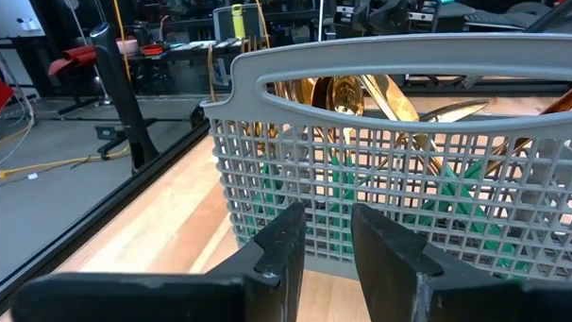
**Along the camera's viewing axis, how much farther is the spot at pixel 234,13 than the spot at pixel 491,216 in m?**
Approximately 2.26 m

**is the spot at pixel 75,190 behind the spot at pixel 80,114 depth-wise**
Nope

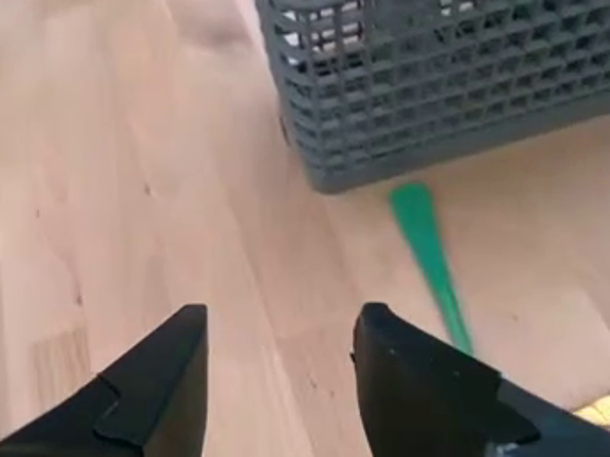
**is the spot at pixel 203,379 behind the spot at pixel 511,119 depth-wise**
Nope

